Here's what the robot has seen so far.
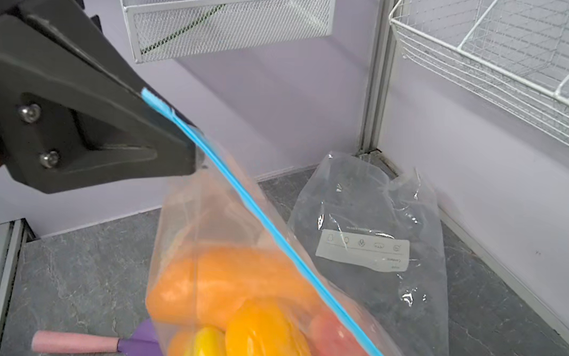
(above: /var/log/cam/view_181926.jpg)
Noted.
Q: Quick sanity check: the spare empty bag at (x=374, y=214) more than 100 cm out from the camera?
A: no
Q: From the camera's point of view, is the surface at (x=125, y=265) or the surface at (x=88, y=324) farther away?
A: the surface at (x=125, y=265)
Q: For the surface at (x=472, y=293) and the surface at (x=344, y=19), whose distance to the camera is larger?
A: the surface at (x=344, y=19)
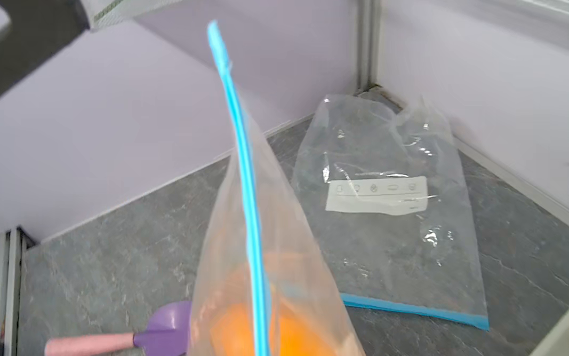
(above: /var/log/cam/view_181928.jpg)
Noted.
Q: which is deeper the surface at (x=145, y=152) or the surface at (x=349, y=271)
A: the surface at (x=145, y=152)
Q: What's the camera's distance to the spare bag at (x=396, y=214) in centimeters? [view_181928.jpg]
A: 51.7 cm
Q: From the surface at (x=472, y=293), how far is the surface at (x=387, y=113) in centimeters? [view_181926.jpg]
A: 38.9 cm
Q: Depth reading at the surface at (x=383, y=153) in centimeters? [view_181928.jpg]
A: 61.0 cm
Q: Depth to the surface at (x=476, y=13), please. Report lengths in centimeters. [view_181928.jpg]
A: 53.1 cm
